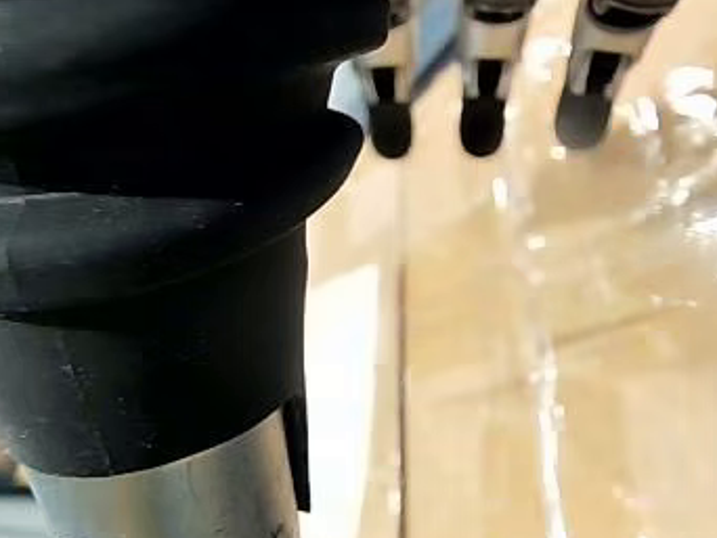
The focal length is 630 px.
1. What's the z-distance of the spot at pixel (15, 269) from the camera, in cm? Digits only.
5.7
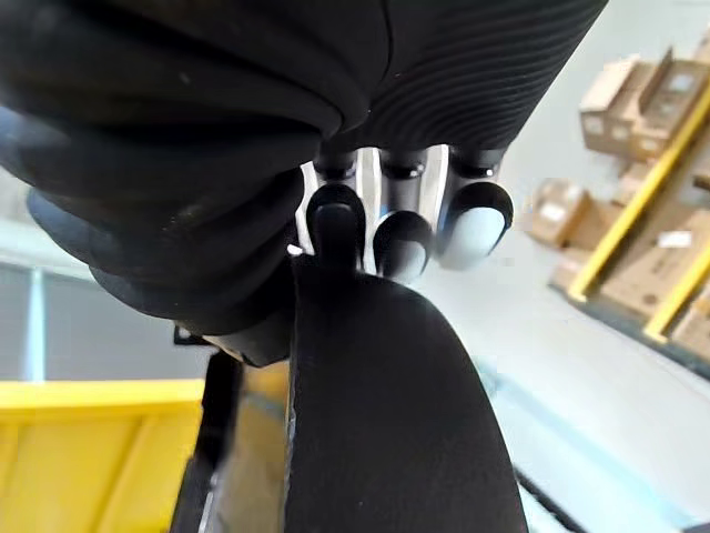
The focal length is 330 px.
2. What's the z-distance of the spot at pixel (208, 413) from the camera, in cm? Digits only.
10.7
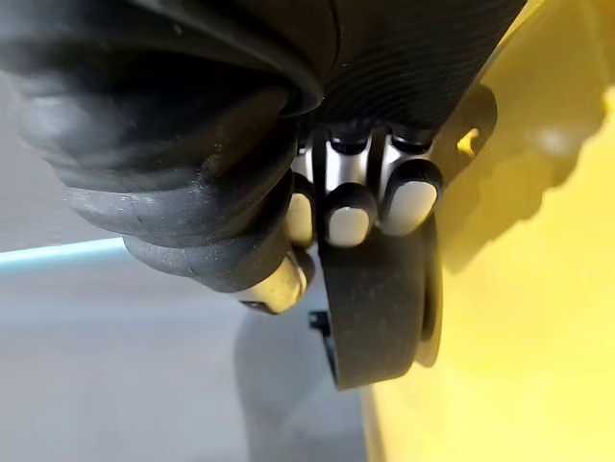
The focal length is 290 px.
3. What's the z-distance of the spot at pixel (466, 100) from the camera, in cm? Digits only.
14.7
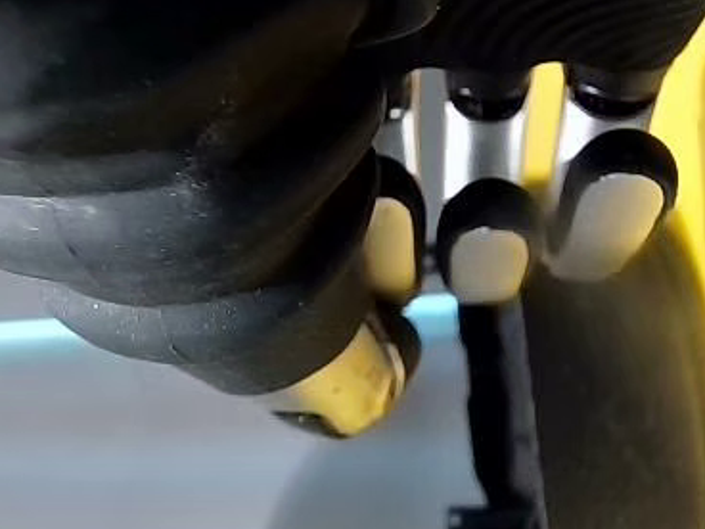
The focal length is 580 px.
4. What's the z-distance of the spot at pixel (315, 326) from the camera, in cm? Digits only.
8.2
